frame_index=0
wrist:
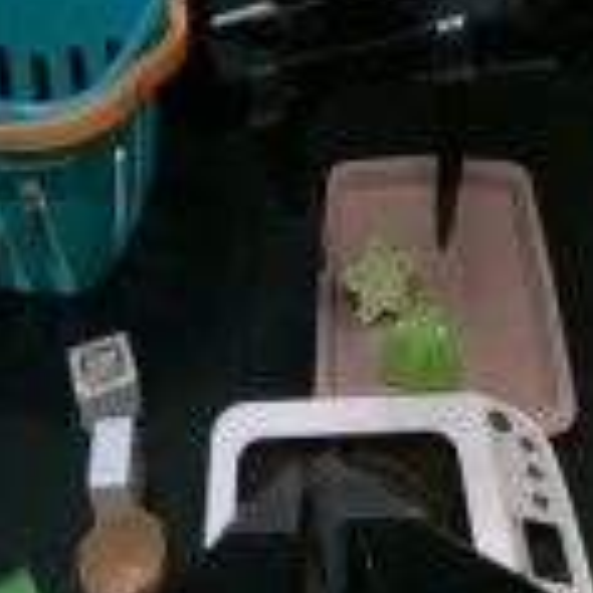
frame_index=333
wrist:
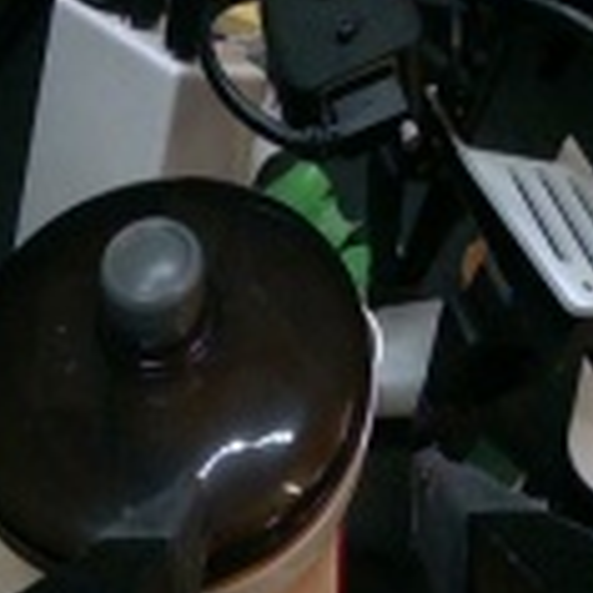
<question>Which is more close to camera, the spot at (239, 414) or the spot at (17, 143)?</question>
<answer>The spot at (239, 414)</answer>
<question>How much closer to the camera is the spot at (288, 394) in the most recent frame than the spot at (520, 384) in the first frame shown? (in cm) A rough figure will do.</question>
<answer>25 cm</answer>
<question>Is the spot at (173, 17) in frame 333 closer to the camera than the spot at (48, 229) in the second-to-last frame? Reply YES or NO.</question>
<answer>YES</answer>
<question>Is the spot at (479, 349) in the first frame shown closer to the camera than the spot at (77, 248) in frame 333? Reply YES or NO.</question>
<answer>NO</answer>
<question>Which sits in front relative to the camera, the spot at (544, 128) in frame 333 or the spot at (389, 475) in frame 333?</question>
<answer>The spot at (389, 475) in frame 333</answer>
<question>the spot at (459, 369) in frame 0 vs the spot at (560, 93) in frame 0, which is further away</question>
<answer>The spot at (560, 93) in frame 0</answer>
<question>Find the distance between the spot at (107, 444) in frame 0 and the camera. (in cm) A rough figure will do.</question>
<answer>38 cm</answer>
